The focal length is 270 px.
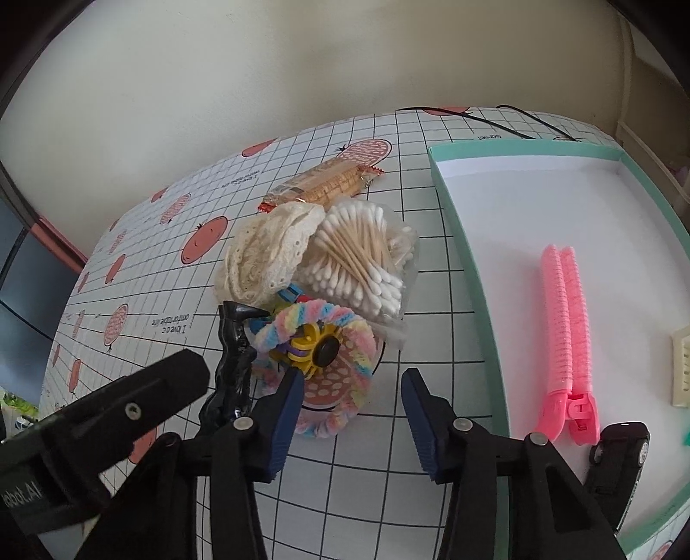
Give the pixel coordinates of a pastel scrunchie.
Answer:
(340,340)

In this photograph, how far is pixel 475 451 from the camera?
2.43 inches

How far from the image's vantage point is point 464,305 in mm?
141

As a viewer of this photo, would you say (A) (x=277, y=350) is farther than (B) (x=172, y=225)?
No

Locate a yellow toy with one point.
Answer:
[311,344]

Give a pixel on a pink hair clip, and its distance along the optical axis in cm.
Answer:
[565, 336], 9.1 cm

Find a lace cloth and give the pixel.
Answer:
(268, 254)

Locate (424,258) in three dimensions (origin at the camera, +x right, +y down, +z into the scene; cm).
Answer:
(4.8, -2.9, 16.4)

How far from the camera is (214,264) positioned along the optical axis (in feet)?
0.752

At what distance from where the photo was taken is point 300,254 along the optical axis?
0.415 ft

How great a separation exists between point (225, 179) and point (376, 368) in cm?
35.2

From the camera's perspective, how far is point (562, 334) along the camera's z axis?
93 millimetres

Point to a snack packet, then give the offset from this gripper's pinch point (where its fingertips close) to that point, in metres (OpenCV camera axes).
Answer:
(324, 185), offset (-0.020, -0.127, 0.059)

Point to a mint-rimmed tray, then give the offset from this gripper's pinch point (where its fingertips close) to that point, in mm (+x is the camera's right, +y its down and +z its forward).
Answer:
(469, 267), offset (63, -56, 0)

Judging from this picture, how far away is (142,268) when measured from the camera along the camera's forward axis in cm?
29.3

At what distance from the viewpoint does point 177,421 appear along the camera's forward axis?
0.156 m

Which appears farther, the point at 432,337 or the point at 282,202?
the point at 282,202

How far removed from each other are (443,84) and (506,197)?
285 mm

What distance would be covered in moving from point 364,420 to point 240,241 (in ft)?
0.436

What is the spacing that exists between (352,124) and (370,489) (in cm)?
38.4

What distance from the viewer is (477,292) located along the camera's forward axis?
0.394 ft

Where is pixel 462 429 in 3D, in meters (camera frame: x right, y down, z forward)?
(0.036, 0.040, 0.072)

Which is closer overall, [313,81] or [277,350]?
[277,350]
